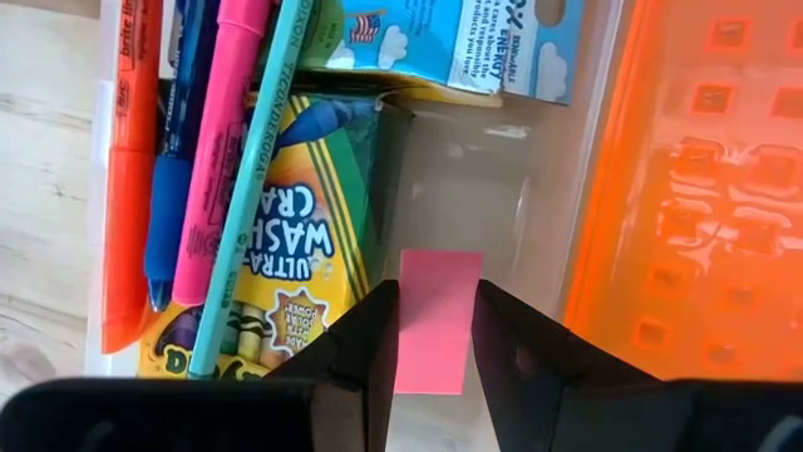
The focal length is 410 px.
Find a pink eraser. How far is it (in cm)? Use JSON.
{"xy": [437, 319], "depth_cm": 10.4}
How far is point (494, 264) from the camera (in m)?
0.14
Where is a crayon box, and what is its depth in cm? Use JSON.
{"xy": [295, 239], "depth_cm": 11.9}
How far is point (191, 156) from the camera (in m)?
0.12
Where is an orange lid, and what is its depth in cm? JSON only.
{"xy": [696, 188], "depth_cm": 12.0}
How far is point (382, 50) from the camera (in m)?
0.11
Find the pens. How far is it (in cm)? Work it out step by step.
Pixel: (201, 150)
Edge pixels: (197, 147), (237, 154)
Apparent span = √((237 − 197)² + (154 − 147)²) = 41 px
Real span ≈ 1.1 cm
Distance from the camera = focal length × real span / apparent span = 410 × 1.1 / 41 = 11.0 cm
